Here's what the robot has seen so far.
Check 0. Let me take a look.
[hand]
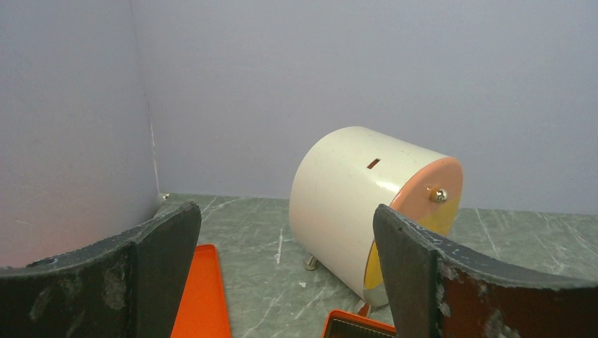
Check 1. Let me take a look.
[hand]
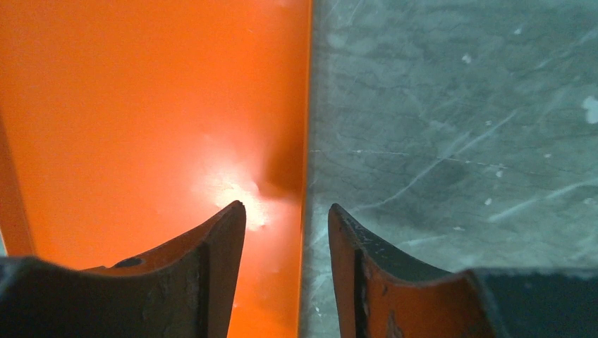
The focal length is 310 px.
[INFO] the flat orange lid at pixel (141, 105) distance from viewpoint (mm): 174
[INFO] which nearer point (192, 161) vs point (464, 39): point (464, 39)
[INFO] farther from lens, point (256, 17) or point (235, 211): point (256, 17)
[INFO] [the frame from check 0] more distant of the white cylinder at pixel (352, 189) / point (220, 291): point (220, 291)
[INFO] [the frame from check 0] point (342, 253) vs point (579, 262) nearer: point (342, 253)
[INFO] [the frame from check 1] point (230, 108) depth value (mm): 166
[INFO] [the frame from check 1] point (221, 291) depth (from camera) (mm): 105
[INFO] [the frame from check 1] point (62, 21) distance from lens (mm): 167
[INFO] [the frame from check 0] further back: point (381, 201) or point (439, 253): point (381, 201)
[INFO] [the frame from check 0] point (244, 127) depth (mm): 695
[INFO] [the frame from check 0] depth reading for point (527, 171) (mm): 741
